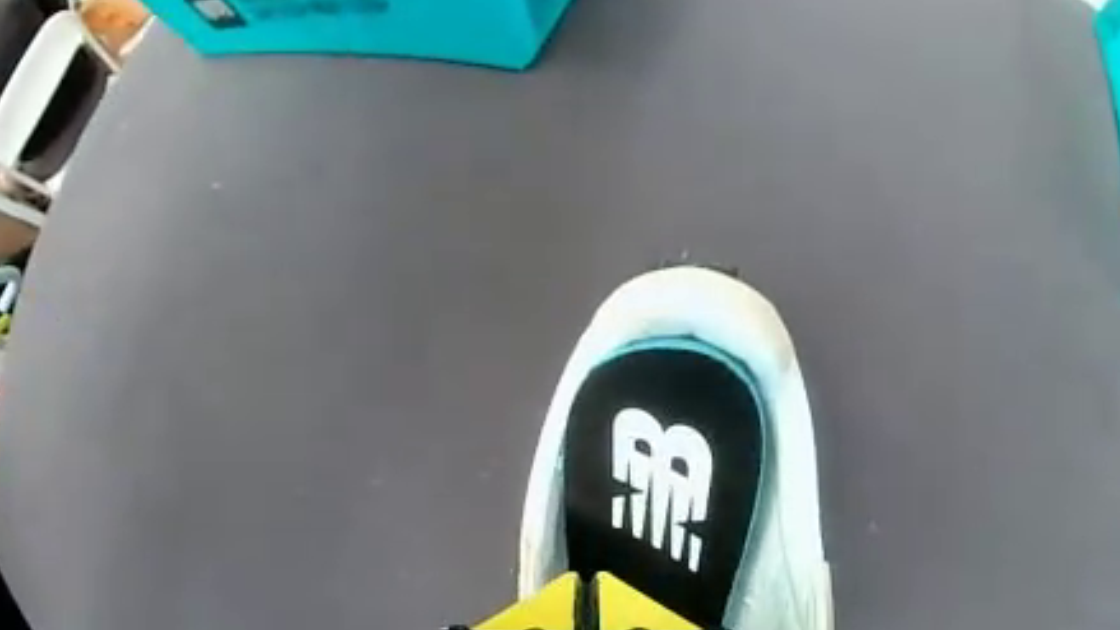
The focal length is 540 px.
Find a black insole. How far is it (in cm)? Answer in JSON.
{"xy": [662, 452], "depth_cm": 14.9}
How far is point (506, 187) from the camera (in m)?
0.27
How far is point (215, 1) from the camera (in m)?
0.24
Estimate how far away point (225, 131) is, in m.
0.31
